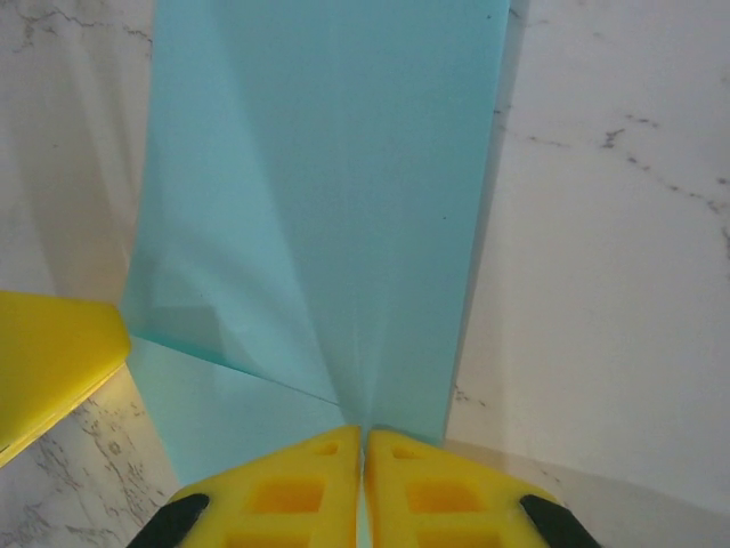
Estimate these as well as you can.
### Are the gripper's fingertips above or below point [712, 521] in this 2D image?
above

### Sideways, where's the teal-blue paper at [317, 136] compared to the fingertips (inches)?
0.5 in left

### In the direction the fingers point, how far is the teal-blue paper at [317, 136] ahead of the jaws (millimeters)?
34 mm

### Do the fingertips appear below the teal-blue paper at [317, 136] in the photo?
yes

